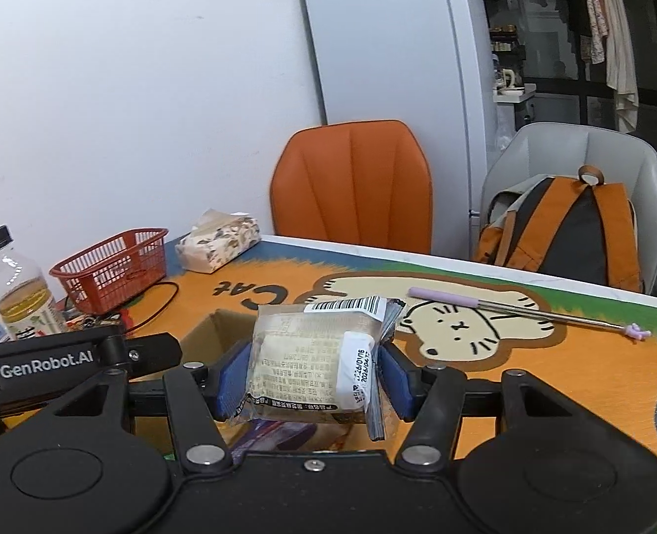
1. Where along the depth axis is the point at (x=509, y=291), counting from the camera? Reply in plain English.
Close to 43.7 centimeters.
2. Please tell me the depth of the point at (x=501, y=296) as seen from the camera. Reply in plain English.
I'd estimate 43.2 centimeters.
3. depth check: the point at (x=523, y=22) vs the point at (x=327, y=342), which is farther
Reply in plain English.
The point at (x=523, y=22), I'd say.
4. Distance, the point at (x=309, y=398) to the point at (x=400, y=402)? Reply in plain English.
Just about 3.5 centimeters.
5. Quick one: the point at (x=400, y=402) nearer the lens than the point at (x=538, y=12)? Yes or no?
yes
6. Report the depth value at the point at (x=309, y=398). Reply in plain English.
Maybe 12.0 centimeters.
